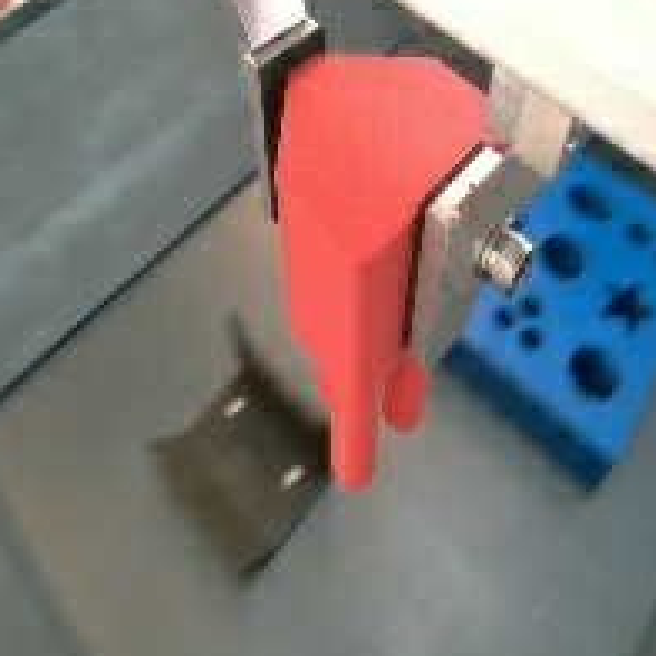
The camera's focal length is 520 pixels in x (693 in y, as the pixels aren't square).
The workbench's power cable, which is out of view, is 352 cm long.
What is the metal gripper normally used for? Grasping and holding objects
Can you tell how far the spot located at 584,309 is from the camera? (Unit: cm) 46.7 cm
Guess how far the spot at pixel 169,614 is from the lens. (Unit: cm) 41.4 cm
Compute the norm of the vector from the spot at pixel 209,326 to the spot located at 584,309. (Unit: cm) 35.9 cm
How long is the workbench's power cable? The workbench's power cable is 352 cm long.
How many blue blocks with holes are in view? One
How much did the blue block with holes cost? Can't tell from the photo
